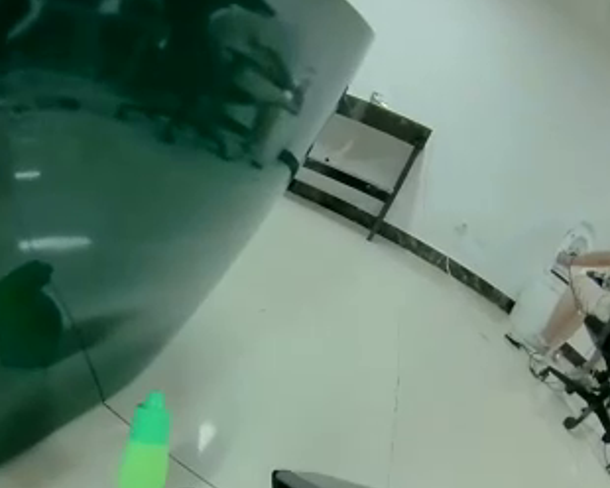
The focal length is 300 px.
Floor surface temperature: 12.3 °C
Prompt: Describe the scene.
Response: A tilted view shows a pale, glossy floor and a white wall with a dark baseboard. A large dark green reflective surface fills the upper left, and a bright green finger-like tip pokes up from the bottom edge. At the right, part of a person's bare leg is visible near a dark wheeled base and a white round object.

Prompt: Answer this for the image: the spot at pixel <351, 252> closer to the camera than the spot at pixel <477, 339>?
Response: No.

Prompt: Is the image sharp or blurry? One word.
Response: Blurry

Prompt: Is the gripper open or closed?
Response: It appears open

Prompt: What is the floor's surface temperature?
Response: The floor's surface temperature is 12.3 °C.

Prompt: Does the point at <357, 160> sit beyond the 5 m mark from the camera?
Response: No.

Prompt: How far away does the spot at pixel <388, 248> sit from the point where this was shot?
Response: 2.23 m.

